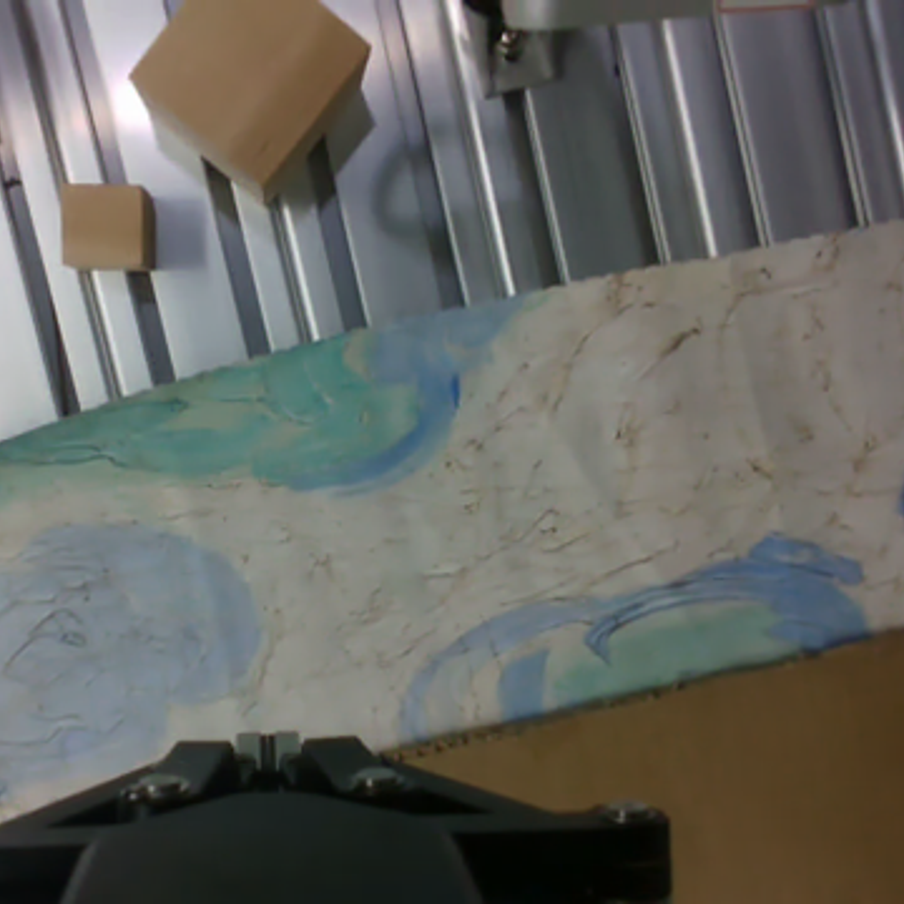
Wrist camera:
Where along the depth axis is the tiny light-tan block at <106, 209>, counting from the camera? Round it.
42 centimeters
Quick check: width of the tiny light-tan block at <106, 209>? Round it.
3 centimeters
